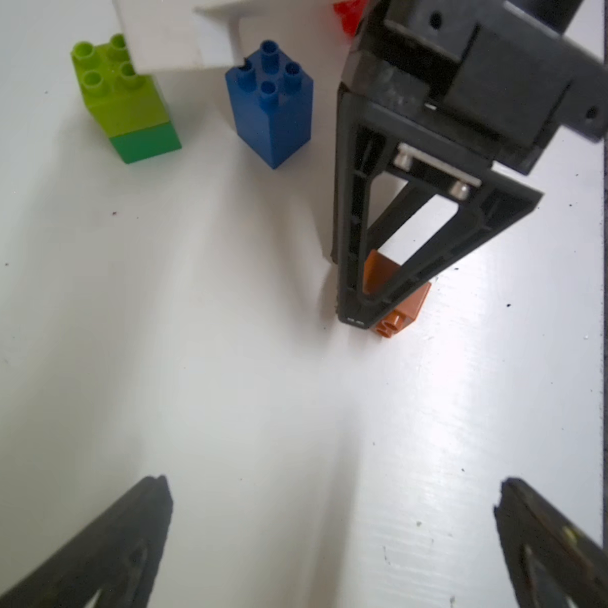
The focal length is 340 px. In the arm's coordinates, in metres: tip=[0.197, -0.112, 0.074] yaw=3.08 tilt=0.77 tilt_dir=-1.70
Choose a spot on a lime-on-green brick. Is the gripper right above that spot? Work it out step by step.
Lime-on-green brick: pixel (123, 102)
Where the gripper would land: (323, 461)
Error right in the picture ≈ -0.096 m
Error up in the picture ≈ 0.150 m
Picture right, in the arm's axes = (cos(yaw), sin(yaw)) = (cos(3.08), sin(3.08)) = (-0.998, 0.062)
Picture up, in the arm's axes = (-sin(yaw), cos(yaw)) = (-0.062, -0.998)
Move = error right × picture right + error up × picture up = -0.096 × (-0.998, 0.062) + 0.150 × (-0.062, -0.998) = (0.087, -0.156) m
Target = tip + move = (0.197, -0.112) + (0.087, -0.156) = (0.284, -0.268) m
Length of the move = √(0.087² + (-0.156)²) = 0.179 m
Lined up (within 0.02 m)? 0.179 ≥ 0.02, so no
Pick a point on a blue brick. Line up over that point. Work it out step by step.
Blue brick: pixel (269, 87)
Where the gripper would land: (323, 461)
Error right in the picture ≈ -0.030 m
Error up in the picture ≈ 0.162 m
Picture right, in the arm's axes = (cos(yaw), sin(yaw)) = (cos(3.08), sin(3.08)) = (-0.998, 0.062)
Picture up, in the arm's axes = (-sin(yaw), cos(yaw)) = (-0.062, -0.998)
Move = error right × picture right + error up × picture up = -0.030 × (-0.998, 0.062) + 0.162 × (-0.062, -0.998) = (0.020, -0.164) m
Target = tip + move = (0.197, -0.112) + (0.020, -0.164) = (0.217, -0.276) m
Length of the move = √(0.020² + (-0.164)²) = 0.165 m
Lined up to begin with (within 0.02 m)? 0.165 ≥ 0.02, so no
